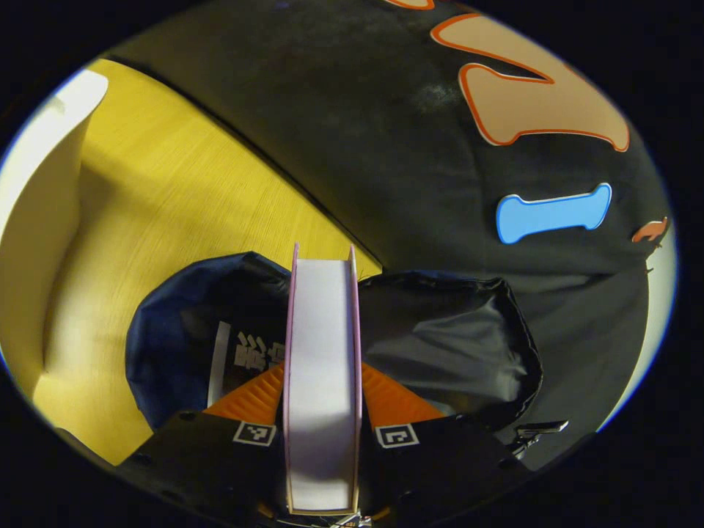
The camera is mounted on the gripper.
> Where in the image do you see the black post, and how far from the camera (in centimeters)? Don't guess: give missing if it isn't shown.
missing
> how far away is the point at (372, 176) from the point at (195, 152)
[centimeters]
25.6 cm
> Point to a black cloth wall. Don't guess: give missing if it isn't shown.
(371, 132)
